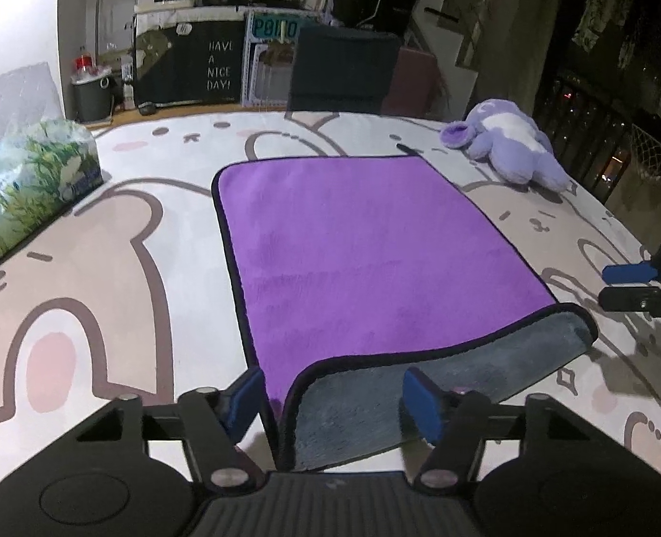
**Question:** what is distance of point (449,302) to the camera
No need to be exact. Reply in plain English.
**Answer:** Point (449,302) sits about 277 mm away.

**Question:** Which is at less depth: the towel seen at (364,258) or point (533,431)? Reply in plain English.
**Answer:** Point (533,431) is nearer the lens.

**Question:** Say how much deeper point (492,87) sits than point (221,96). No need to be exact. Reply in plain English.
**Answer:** I'd say 782 mm.

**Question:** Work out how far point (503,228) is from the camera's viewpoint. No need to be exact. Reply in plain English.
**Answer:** I'd say 392 mm.

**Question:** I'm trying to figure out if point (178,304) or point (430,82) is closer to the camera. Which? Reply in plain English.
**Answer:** Point (178,304) is nearer.

